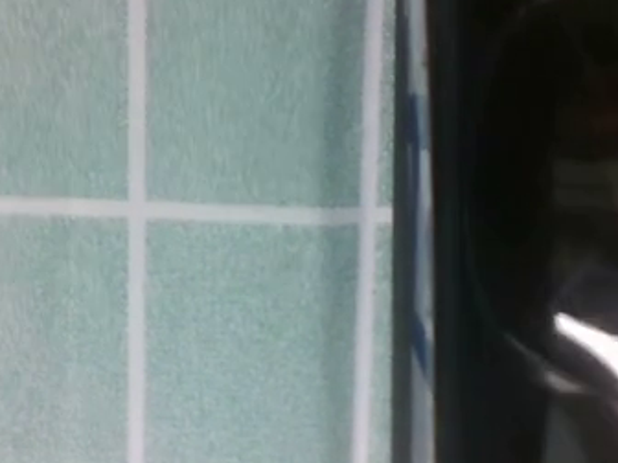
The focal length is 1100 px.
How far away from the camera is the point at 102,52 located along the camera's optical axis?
18.2 cm

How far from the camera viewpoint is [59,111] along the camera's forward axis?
18.4 centimetres

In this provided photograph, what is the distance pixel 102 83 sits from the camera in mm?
183

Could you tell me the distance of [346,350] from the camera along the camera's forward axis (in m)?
0.187

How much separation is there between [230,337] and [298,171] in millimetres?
31

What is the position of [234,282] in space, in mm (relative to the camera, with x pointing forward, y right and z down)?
(186, -13, 9)

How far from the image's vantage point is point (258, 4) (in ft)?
0.593

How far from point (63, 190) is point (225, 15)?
1.57 inches

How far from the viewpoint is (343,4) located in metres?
0.180

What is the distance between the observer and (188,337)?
18.8cm

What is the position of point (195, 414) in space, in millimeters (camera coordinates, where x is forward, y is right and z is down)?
(189, -20, 32)

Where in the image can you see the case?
(449, 33)

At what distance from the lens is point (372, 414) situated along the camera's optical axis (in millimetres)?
188

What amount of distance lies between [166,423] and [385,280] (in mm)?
45
